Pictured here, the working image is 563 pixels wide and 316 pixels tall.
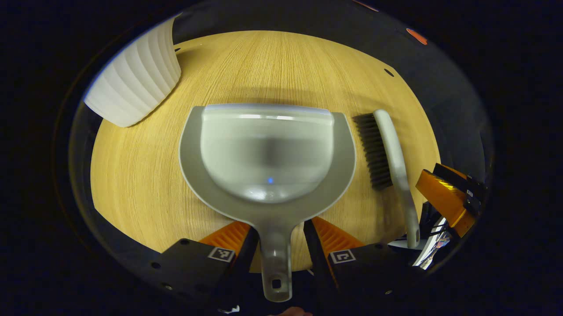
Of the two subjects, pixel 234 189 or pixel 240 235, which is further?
pixel 234 189

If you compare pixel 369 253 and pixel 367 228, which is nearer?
pixel 369 253

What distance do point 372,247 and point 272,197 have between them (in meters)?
0.103

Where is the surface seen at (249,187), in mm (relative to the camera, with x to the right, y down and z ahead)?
(-32, 30, 133)

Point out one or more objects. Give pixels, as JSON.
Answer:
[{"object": "dustpan", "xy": [268, 153]}, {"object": "bin", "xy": [136, 79]}, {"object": "broom", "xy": [393, 153]}]

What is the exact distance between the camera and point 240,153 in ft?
0.453

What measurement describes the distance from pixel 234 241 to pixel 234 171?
3.00 inches

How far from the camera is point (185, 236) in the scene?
0.407ft

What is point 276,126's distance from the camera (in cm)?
14.5

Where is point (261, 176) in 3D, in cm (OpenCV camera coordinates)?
(-2.0, 1.8, 13.8)

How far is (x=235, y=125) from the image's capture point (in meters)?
0.139

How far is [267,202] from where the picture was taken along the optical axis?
13.0 centimetres

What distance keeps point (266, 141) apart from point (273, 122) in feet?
0.078

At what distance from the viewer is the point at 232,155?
5.38 inches

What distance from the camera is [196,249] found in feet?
0.197

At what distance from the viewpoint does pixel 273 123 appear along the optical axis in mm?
144

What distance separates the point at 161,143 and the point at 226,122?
0.110 m
